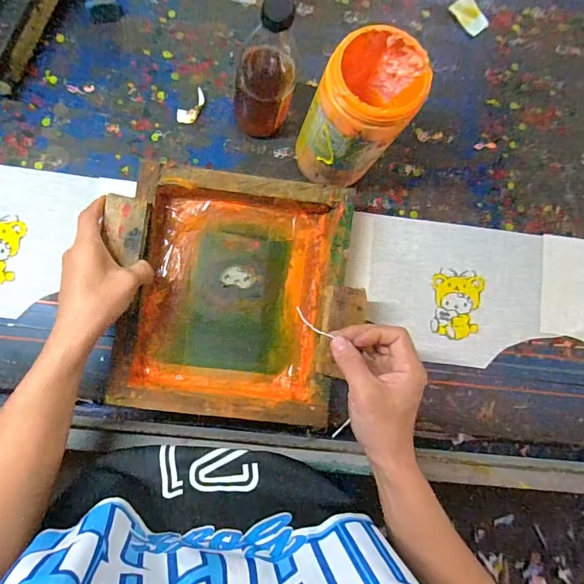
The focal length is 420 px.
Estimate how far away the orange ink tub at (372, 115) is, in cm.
45.8
